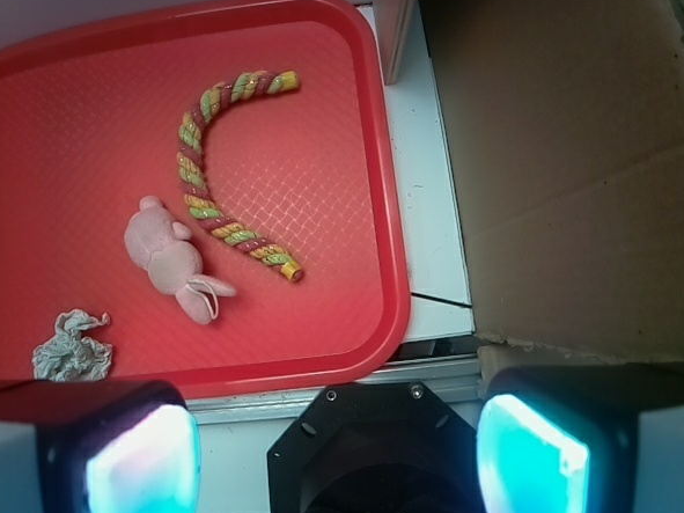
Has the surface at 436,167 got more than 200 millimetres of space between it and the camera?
Yes

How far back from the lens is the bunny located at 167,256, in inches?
That's 9.8 inches.

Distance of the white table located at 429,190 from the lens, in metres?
It's about 0.297 metres away.

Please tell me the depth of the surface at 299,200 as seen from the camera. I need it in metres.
Looks like 0.293 metres.

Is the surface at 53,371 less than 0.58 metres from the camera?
Yes

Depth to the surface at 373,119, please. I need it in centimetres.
It's about 29.0 centimetres away.

